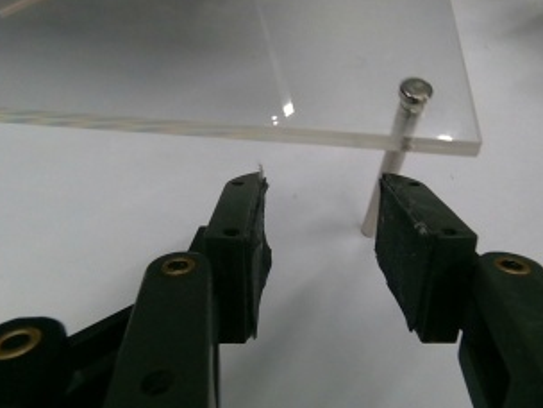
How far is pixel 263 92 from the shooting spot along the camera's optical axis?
0.18 meters

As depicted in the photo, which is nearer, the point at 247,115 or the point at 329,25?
the point at 247,115

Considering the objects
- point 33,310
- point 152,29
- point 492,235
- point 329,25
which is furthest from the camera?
point 329,25

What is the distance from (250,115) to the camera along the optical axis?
17.5cm

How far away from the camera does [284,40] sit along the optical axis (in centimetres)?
20.9

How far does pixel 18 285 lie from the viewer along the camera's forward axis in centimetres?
12.3

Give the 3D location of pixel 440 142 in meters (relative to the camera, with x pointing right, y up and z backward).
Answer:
(0.039, 0.014, -0.088)

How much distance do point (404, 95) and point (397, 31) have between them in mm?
166

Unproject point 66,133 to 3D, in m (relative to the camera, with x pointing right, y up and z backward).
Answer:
(-0.080, 0.028, -0.156)

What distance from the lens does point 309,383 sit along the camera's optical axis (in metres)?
0.12

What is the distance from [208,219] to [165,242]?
0.02 meters

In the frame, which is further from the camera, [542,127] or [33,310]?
[542,127]

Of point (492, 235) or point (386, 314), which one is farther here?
point (492, 235)

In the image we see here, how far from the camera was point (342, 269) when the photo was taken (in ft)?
0.46

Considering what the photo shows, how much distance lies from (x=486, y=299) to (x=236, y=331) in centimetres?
4.7

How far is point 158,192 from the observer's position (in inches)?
5.80

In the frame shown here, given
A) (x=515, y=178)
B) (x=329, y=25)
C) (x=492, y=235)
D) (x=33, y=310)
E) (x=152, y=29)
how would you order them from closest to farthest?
(x=33, y=310) → (x=492, y=235) → (x=515, y=178) → (x=152, y=29) → (x=329, y=25)

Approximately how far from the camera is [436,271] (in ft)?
0.24

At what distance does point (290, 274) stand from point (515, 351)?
0.09 metres

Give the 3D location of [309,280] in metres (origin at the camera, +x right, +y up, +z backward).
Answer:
(0.014, -0.027, -0.136)

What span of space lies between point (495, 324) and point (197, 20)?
0.20 m

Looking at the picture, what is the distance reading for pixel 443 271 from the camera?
7.3cm

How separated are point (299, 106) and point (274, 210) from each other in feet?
0.20
